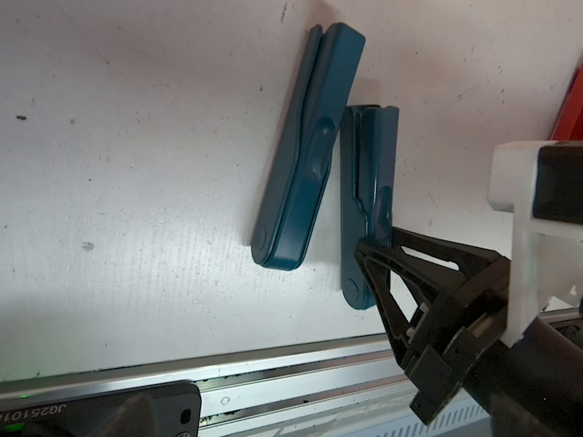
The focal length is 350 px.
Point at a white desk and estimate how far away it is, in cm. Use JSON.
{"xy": [34, 132], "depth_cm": 16.5}
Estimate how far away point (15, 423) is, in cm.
18.6
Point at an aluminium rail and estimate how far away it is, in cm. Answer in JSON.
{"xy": [275, 363], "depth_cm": 26.9}
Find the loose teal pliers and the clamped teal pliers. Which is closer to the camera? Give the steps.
Loose teal pliers: at (310, 142), depth ≈ 20.1 cm
Clamped teal pliers: at (367, 169), depth ≈ 23.0 cm
Depths: 20.1 < 23.0
Answer: loose teal pliers
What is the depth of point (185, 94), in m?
0.192
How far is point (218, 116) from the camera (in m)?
0.203
